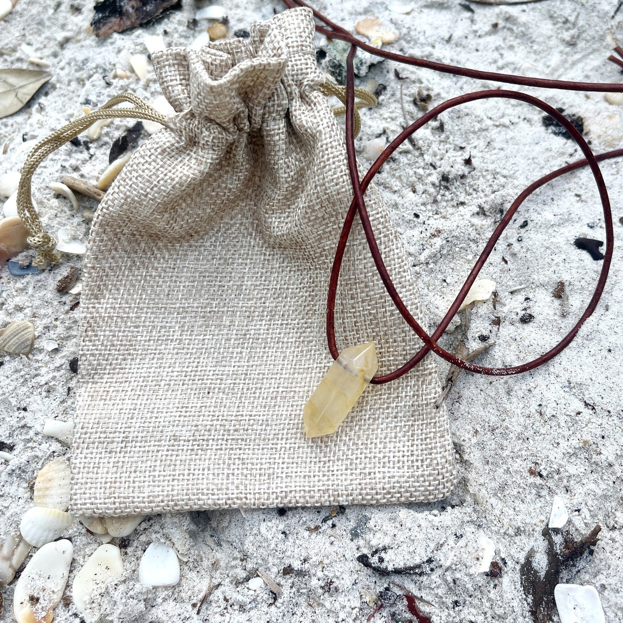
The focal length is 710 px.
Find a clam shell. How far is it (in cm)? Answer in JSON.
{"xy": [43, 525], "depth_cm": 18.3}
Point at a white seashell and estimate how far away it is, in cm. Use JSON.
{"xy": [96, 579], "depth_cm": 17.9}
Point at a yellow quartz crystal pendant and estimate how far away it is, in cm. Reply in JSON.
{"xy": [340, 389], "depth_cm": 17.1}
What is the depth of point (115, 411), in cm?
18.2
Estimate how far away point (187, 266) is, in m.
0.187
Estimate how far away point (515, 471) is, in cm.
18.2
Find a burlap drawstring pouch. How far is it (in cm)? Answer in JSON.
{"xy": [241, 304], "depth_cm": 18.7}
